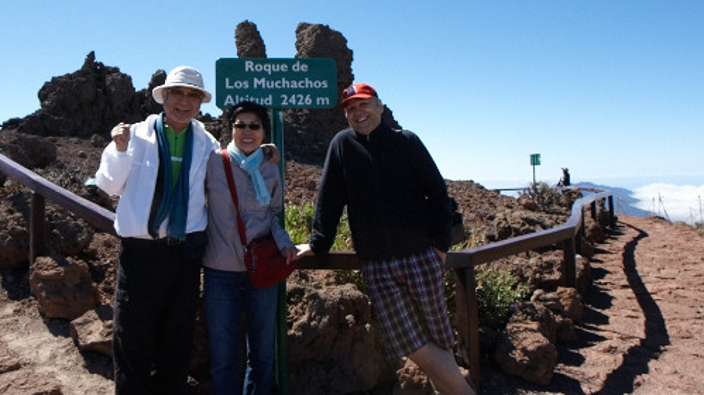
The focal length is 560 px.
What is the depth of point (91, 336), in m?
3.438
